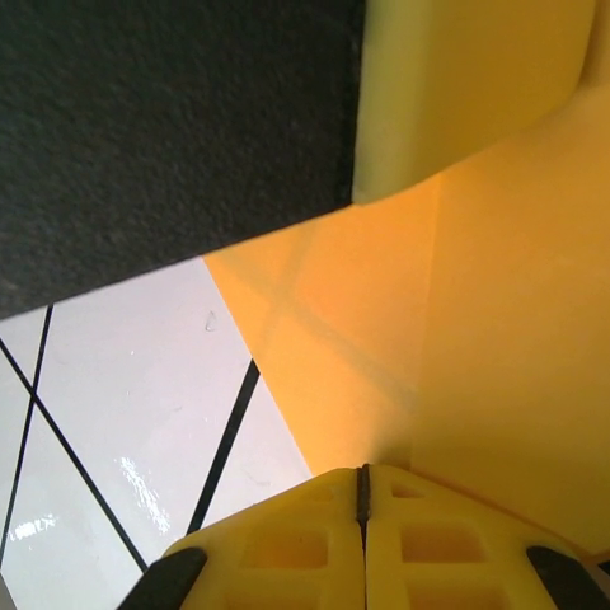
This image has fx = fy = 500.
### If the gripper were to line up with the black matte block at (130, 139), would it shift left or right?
Left.

